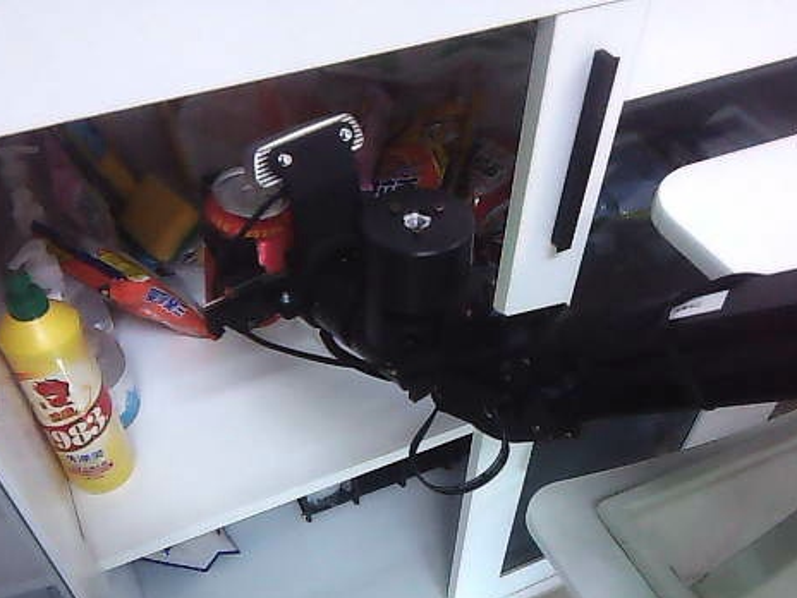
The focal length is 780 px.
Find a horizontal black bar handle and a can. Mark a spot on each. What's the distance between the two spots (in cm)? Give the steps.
Horizontal black bar handle: pixel (605, 64), depth ≈ 49.5 cm
Can: pixel (234, 198), depth ≈ 52.1 cm
Difference across the image ≈ 25.1 cm
Depth difference = 52.1 − 49.5 = 2.6 cm
Total distance = √(difference across the image² + depth difference²) = √(25.1² + 2.6²) = 25.2 cm
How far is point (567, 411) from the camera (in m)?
0.399
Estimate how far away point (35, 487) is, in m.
0.544
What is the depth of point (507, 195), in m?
0.845
